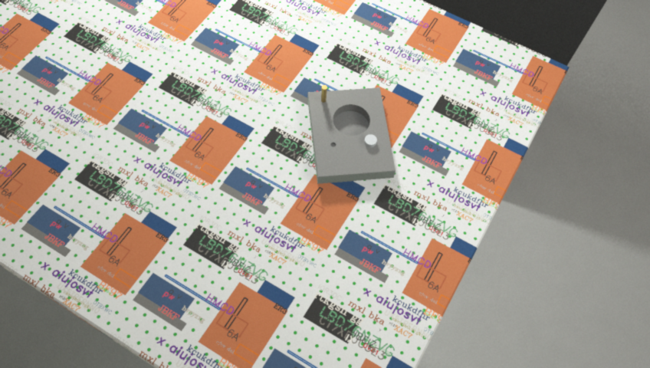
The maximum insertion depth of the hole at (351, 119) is 15 mm.
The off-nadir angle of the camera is 28 degrees.
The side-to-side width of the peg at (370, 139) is 15 mm.
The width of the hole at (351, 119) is 46 mm.
